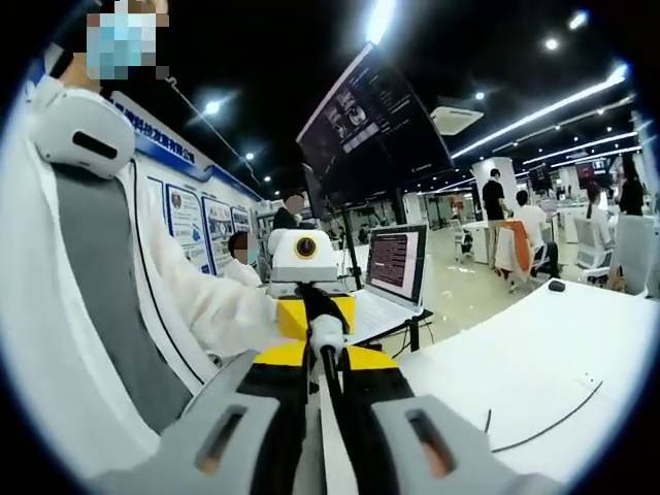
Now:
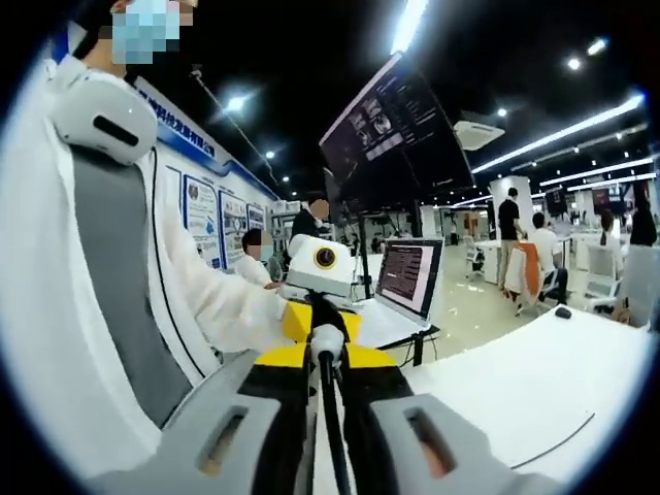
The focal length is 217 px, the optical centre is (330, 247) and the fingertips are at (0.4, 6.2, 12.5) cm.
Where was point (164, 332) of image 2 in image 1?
[159, 344]
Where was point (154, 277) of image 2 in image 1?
[143, 289]
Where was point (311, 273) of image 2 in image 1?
[295, 266]
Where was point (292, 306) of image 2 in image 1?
[284, 304]
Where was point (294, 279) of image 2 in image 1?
[280, 275]
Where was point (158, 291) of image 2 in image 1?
[148, 302]
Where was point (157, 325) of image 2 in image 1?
[151, 337]
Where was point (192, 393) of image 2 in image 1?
[192, 401]
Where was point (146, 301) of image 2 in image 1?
[138, 314]
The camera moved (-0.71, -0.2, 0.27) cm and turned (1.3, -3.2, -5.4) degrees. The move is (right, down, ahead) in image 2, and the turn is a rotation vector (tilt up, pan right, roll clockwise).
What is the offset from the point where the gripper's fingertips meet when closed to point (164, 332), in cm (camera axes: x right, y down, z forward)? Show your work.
Match in image 1: (159, 344)
Lens distortion: too large to triangulate
Depth by eye ≈ 21.3 cm
Right of the camera ≈ -22.4 cm
Down from the camera ≈ 11.5 cm
From the fingertips = (right, down, depth) − fingertips = (-22.4, 11.5, 21.3) − (0.4, 6.2, 12.5) = (-22.8, 5.3, 8.8) cm
Is that point where the fingertips would close? no
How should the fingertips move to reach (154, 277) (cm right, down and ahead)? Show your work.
Match in image 1: (143, 289)
Lens distortion: too large to triangulate
Depth by eye ≈ 22.6 cm
Right of the camera ≈ -24.4 cm
Down from the camera ≈ 4.2 cm
From the fingertips = (right, down, depth) − fingertips = (-24.4, 4.2, 22.6) − (0.4, 6.2, 12.5) = (-24.8, -2.0, 10.1) cm
Is that point where the fingertips would close? no
